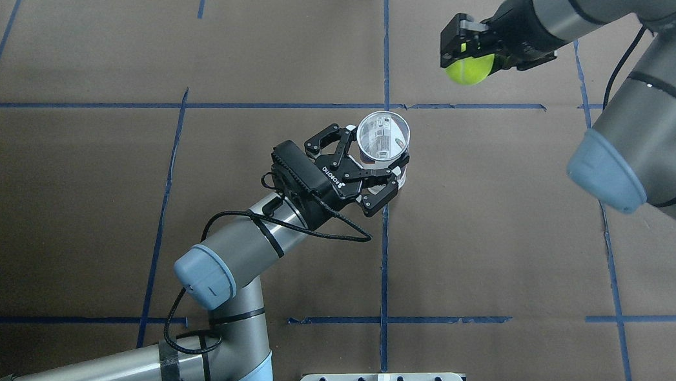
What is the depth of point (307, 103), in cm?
89.6
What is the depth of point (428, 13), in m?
0.98
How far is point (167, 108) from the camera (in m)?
0.89
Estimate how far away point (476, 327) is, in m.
0.75
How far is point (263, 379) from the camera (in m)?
0.61
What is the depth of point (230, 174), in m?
0.85
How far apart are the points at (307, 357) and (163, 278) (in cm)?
28.2
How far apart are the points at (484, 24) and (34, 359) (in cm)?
85.9
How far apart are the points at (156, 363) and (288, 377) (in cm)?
22.7
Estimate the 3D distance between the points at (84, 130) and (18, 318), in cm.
34.1
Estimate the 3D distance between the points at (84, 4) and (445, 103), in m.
0.81
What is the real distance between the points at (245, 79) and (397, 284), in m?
0.51
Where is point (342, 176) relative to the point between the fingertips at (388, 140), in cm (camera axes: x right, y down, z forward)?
-6.2, 5.2, -5.0
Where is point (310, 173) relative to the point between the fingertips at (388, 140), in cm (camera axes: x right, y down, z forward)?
-8.8, 4.5, -14.6
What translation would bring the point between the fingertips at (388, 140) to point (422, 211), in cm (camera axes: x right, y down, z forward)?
6.0, 12.4, 15.1
